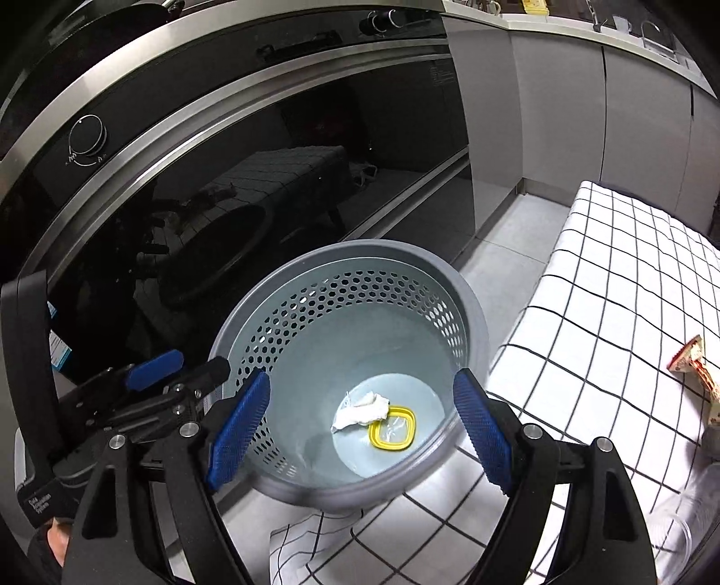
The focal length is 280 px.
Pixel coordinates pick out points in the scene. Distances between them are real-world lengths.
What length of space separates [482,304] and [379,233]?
16.22 inches

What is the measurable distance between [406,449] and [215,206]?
423 millimetres

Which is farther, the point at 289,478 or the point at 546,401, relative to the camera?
the point at 289,478

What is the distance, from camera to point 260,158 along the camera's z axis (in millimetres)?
289

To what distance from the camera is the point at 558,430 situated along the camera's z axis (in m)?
0.144

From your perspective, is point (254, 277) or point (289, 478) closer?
point (289, 478)

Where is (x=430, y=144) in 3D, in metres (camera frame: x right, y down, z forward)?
(0.140, -0.334, 0.483)

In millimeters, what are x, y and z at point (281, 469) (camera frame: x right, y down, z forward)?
(-73, 147, 214)

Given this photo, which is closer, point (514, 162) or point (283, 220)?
point (283, 220)

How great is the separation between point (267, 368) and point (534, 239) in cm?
94.4

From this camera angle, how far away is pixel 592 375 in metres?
0.156

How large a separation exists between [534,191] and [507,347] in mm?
1115

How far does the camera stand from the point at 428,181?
1.730 feet

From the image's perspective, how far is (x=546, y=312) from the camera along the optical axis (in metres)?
0.204

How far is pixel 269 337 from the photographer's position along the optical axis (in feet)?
1.074

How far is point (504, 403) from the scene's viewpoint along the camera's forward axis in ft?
0.284

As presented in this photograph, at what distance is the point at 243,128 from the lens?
254 mm
